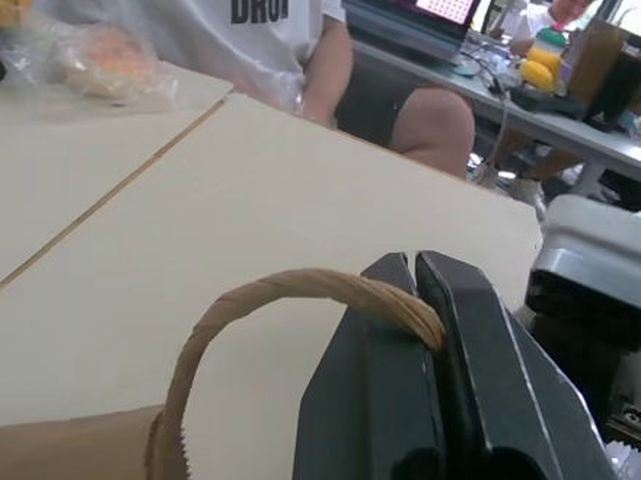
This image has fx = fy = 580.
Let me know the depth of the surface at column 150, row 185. 0.50 metres
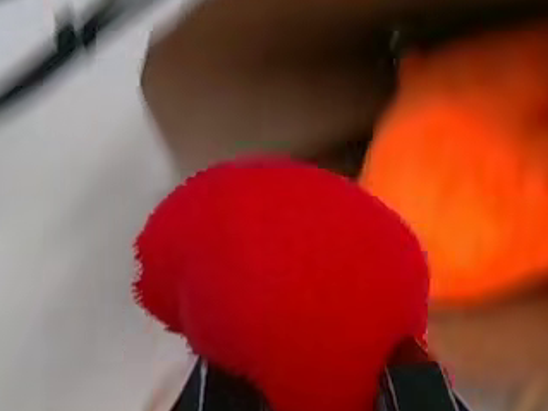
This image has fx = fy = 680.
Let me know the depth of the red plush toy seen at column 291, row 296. 0.07 metres
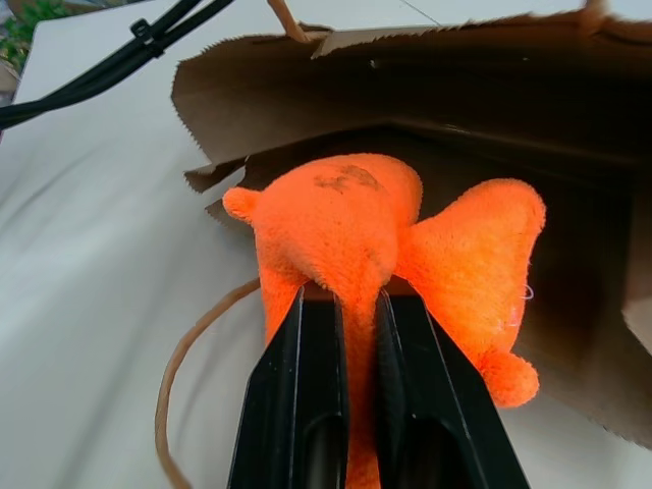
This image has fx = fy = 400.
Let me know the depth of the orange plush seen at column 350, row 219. 0.09 metres
